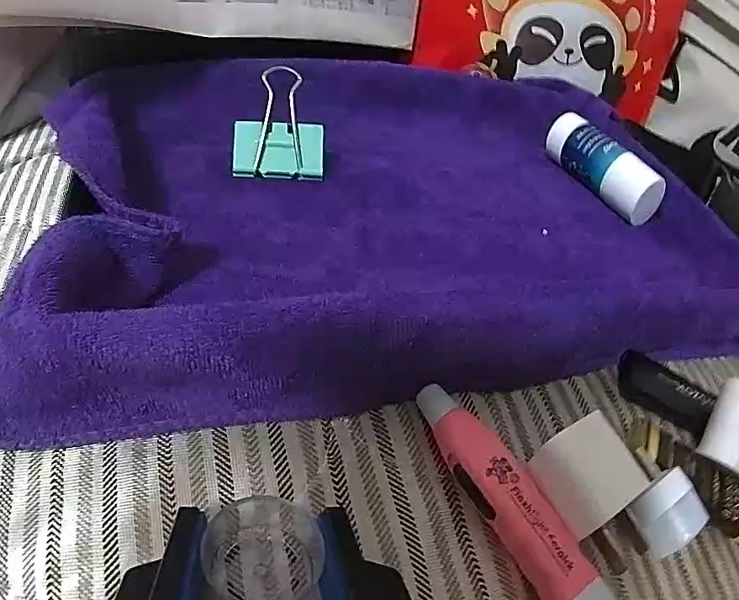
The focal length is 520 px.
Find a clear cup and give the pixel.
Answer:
[263, 568]

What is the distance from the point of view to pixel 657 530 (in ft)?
0.425

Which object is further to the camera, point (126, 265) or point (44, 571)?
point (126, 265)

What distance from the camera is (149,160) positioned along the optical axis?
0.220 meters

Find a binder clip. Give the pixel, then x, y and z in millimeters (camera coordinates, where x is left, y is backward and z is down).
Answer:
[279,144], at (38, -228, -72)

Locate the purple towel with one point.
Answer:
[352,280]

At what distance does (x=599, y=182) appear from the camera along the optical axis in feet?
0.929

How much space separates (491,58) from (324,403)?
0.933 ft

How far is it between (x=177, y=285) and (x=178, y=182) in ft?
0.225

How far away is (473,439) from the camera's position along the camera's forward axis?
0.459ft

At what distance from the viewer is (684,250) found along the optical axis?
270 mm

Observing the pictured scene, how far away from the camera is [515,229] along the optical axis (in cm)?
23.9

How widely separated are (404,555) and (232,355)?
68 mm

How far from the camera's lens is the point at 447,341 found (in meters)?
0.142

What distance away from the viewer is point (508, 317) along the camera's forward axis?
5.71 inches

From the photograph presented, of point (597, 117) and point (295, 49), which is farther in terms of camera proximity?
point (597, 117)

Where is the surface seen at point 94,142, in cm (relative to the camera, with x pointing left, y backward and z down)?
(10.4, -17.8, -6.7)

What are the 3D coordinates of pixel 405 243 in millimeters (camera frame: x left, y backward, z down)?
(-15, -210, -23)

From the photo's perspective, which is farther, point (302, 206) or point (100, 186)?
point (302, 206)

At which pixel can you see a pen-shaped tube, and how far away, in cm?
[517,497], 12.7 cm

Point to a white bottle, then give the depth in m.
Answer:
(604, 166), 0.277 m

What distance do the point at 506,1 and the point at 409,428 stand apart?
11.62 inches
